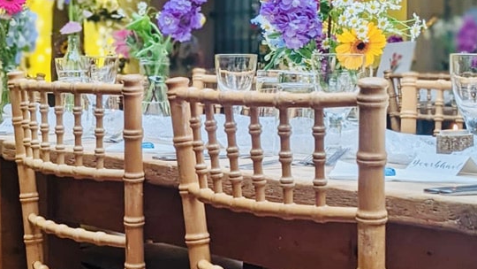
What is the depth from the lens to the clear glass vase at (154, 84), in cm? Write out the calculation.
Edges: (154, 54), (155, 115)
Actual size across the view ≈ 13.3 cm
Size in pixels = sqrt((155 - 154)^2 + (115 - 54)^2) = 61 px
Focal length ≈ 1110 px
Distance = focal length * actual size / size in pixels = 1110 * 13.3 / 61 = 242.0 cm
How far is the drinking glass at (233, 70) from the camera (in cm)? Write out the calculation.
Edges: (215, 72), (256, 72)
Actual size across the view ≈ 7.2 cm
Size in pixels = 256 - 215 = 41 px
Distance = focal length * actual size / size in pixels = 1110 * 7.2 / 41 = 194.9 cm
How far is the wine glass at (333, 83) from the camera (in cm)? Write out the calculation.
Edges: (327, 52), (339, 144)
Actual size across the view ≈ 15.8 cm
Size in pixels = sqrt((339 - 327)^2 + (144 - 52)^2) = 93 px
Distance = focal length * actual size / size in pixels = 1110 * 15.8 / 93 = 188.6 cm
